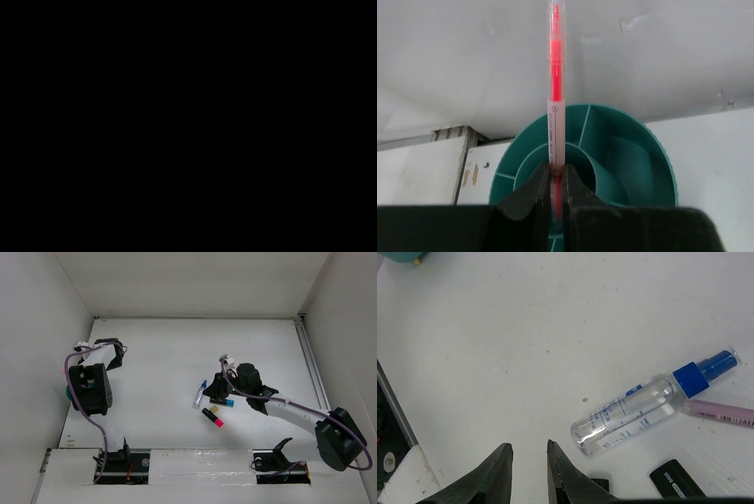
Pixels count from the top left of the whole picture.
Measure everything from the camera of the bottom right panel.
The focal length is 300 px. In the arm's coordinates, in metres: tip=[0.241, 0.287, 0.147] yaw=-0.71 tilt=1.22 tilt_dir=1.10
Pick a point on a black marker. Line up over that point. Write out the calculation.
Black marker: pixel (676, 480)
Going straight down, the gripper lands at: (614, 465)
Gap right in the picture: about 0.049 m
Gap up in the picture: about -0.014 m
Picture right, in the arm's axes = (cos(yaw), sin(yaw)) = (cos(-0.71), sin(-0.71)) = (0.758, -0.652)
Picture up, in the arm's axes = (-sin(yaw), cos(yaw)) = (0.652, 0.758)
Move = gap right * picture right + gap up * picture up = 0.049 * (0.758, -0.652) + (-0.014) * (0.652, 0.758) = (0.028, -0.043) m
Goal = tip + move = (0.241, 0.287) + (0.028, -0.043) = (0.269, 0.244) m
Length of the move = sqrt(0.028^2 + (-0.043)^2) = 0.051 m
Lined up to begin with (within 0.02 m)? 0.051 >= 0.02, so no
